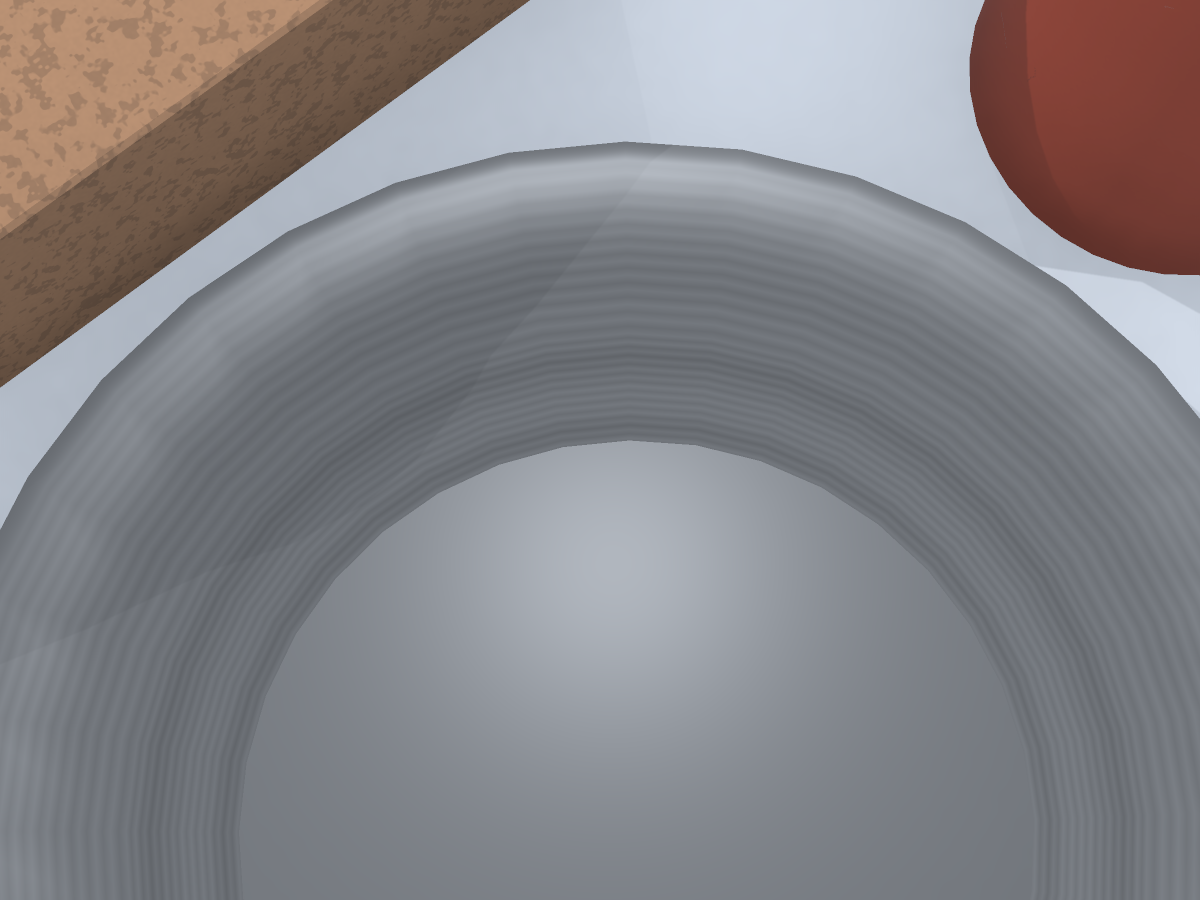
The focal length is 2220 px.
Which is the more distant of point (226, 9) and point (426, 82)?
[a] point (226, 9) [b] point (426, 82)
b
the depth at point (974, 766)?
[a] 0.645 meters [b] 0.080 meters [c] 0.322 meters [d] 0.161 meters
c
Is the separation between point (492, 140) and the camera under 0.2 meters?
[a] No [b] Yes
a
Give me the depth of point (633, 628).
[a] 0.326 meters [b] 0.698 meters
a
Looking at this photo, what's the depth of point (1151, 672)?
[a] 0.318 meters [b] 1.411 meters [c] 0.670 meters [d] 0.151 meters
a
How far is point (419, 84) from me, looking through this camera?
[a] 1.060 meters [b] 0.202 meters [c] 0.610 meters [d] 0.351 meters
d
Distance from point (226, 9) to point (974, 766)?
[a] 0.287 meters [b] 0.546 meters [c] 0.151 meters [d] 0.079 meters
c
